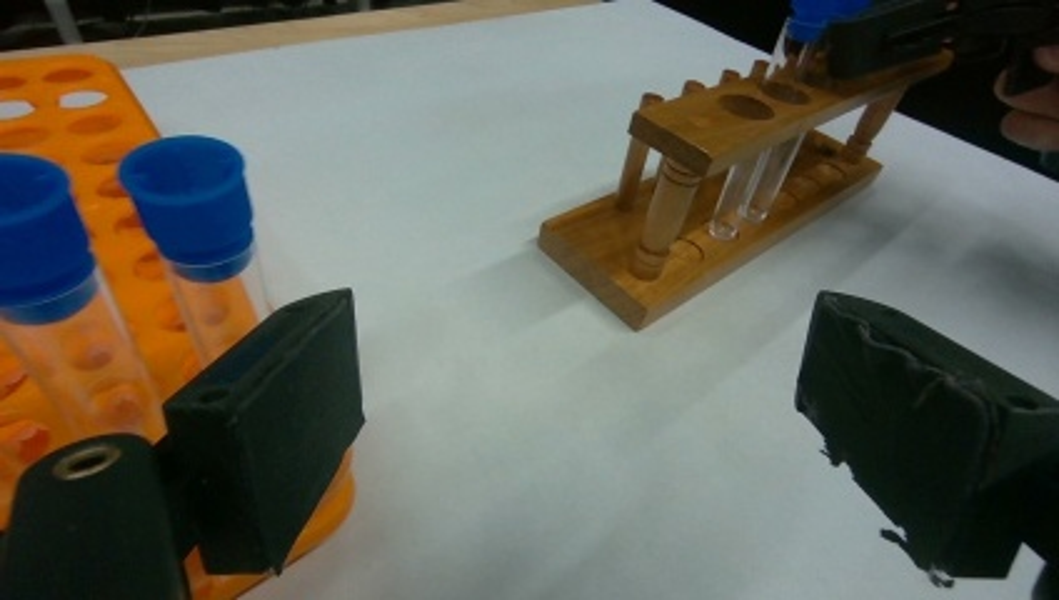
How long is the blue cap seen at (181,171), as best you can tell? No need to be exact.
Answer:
2 centimetres.
